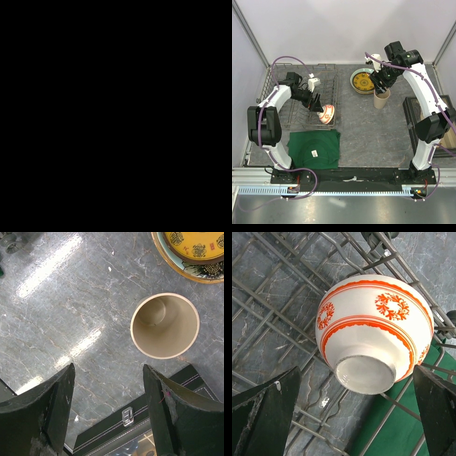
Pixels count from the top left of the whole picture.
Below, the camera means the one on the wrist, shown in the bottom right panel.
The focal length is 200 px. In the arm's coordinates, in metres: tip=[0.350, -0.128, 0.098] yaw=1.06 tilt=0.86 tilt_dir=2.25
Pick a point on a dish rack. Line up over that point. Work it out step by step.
Dish rack: at (268, 294)
Going straight down, the gripper lands at: (353, 370)
Error right in the picture ≈ -0.057 m
Error up in the picture ≈ 0.065 m
Picture right, in the arm's axes = (cos(yaw), sin(yaw)) = (cos(1.06), sin(1.06)) = (0.489, 0.872)
Picture up, in the arm's axes = (-sin(yaw), cos(yaw)) = (-0.872, 0.489)
Move = error right × picture right + error up × picture up = -0.057 × (0.489, 0.872) + 0.065 × (-0.872, 0.489) = (-0.085, -0.018) m
Goal = tip + move = (0.350, -0.128) + (-0.085, -0.018) = (0.265, -0.146) m
Distance to move = √((-0.085)² + (-0.018)²) = 0.087 m
Lined up already (within 0.02 m)? 0.087 ≥ 0.02, so no
